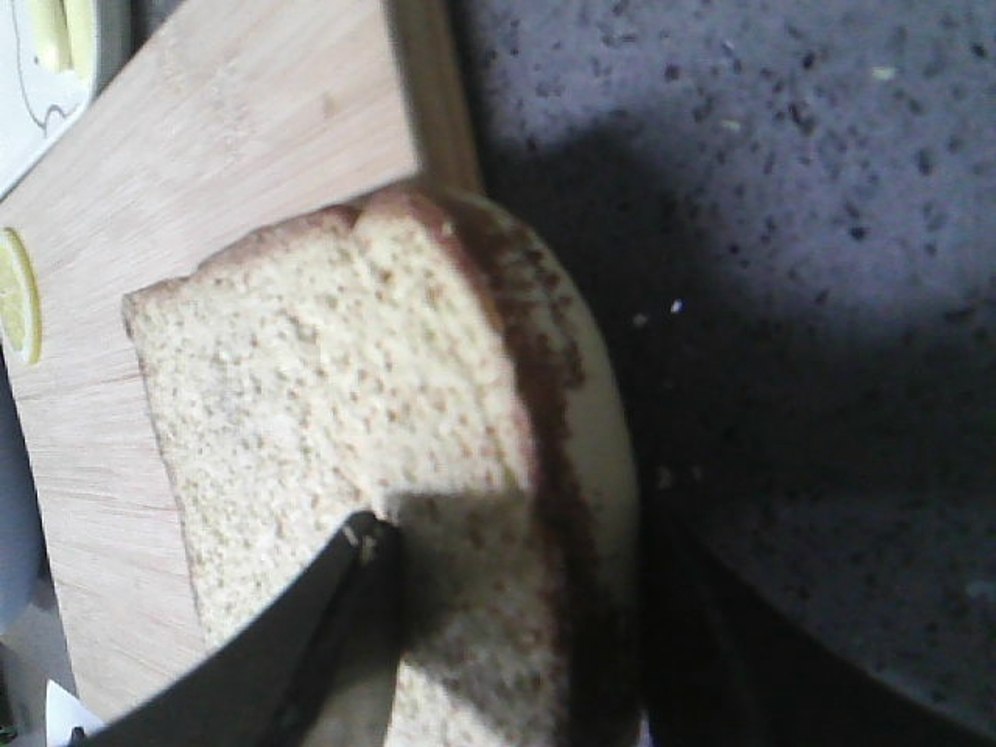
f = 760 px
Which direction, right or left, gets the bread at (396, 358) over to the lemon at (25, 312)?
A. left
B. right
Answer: A. left
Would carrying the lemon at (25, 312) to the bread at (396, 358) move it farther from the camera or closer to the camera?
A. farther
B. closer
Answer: B. closer
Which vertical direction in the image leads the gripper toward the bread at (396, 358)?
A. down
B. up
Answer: B. up
